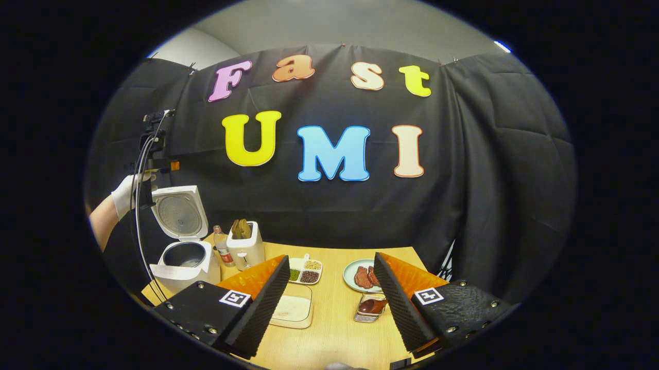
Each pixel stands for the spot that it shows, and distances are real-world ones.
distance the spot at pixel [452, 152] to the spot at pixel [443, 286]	96.9cm
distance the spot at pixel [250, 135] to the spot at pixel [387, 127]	69.7cm
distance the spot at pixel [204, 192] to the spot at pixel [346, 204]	82.8cm
